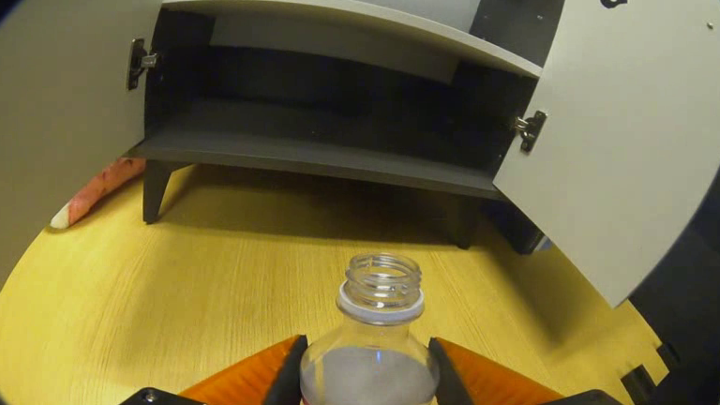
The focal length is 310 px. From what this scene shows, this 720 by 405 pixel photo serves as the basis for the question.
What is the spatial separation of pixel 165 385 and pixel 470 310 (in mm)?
313

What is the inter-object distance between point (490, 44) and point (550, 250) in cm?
39.7

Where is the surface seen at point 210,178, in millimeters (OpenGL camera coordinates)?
(-233, 45, -426)

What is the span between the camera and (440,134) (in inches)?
19.88

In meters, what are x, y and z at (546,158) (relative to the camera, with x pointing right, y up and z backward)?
(0.198, 0.056, -0.274)

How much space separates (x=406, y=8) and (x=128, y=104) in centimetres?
49.7

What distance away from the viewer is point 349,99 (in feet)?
1.72

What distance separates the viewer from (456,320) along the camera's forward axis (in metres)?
0.28

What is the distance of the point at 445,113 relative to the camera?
539mm

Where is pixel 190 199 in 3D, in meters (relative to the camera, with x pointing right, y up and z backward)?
(-0.237, 0.008, -0.373)

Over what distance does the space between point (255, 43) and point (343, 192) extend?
0.34 metres

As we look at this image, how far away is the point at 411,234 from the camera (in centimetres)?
40.5

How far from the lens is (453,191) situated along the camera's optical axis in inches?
13.26

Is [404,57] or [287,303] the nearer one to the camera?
[287,303]

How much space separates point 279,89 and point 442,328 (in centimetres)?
48.8

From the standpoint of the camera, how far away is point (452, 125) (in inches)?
20.14

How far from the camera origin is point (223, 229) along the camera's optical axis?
0.34 meters

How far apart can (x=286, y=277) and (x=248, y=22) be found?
1.534 feet

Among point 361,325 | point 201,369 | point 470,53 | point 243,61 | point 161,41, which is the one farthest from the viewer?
point 243,61

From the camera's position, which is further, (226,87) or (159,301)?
(226,87)

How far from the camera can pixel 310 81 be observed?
49.2cm

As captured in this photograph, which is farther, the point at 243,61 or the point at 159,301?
the point at 243,61

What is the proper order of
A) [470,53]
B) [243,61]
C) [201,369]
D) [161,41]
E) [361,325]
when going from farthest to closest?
1. [243,61]
2. [470,53]
3. [161,41]
4. [201,369]
5. [361,325]
